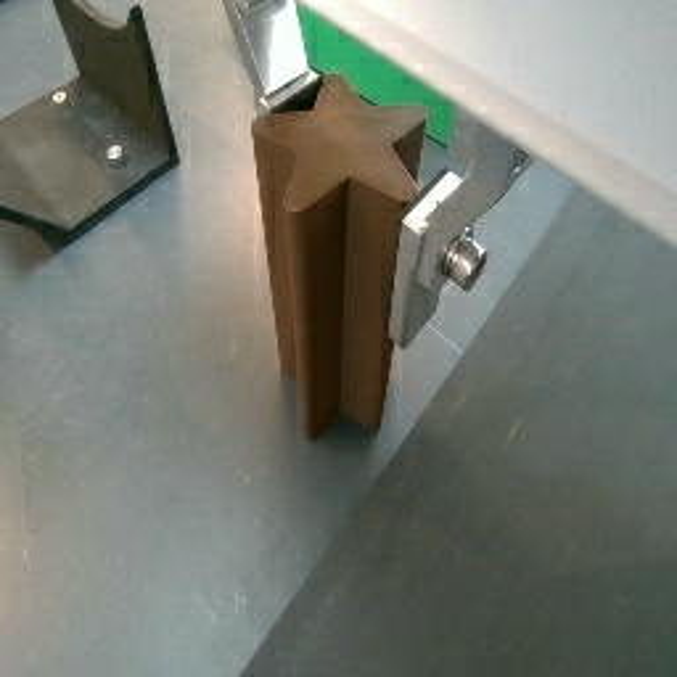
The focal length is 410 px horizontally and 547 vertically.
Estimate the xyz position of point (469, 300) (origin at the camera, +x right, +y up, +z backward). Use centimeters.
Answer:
(7.5, 1.6, -22.4)

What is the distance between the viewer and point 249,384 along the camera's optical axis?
20.0 cm

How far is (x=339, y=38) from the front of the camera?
301mm

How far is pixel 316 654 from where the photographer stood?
12.5 centimetres

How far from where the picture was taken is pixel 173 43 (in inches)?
13.94

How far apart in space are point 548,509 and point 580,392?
0.037m

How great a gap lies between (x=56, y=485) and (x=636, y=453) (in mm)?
211

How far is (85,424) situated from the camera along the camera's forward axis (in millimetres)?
190

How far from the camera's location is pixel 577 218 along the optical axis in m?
0.222

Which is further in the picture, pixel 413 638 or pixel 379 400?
pixel 379 400

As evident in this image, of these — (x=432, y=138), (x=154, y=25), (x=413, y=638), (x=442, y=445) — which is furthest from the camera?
(x=154, y=25)

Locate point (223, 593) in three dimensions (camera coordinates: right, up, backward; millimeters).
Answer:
(-41, -74, -158)

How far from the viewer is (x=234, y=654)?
14.9 cm

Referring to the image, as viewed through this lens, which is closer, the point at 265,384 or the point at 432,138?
the point at 265,384

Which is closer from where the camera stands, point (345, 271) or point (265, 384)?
point (345, 271)

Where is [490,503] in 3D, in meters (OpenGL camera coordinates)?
(0.048, -0.037, -0.123)

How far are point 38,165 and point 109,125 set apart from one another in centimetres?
4.9

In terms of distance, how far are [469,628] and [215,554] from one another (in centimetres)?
10.4

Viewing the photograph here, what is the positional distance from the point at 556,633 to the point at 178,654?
127 mm

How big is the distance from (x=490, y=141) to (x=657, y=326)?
0.082 metres

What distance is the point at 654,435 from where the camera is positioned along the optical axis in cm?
10.4

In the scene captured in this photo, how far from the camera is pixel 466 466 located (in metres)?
0.141

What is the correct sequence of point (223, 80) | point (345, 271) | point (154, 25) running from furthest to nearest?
point (154, 25)
point (223, 80)
point (345, 271)
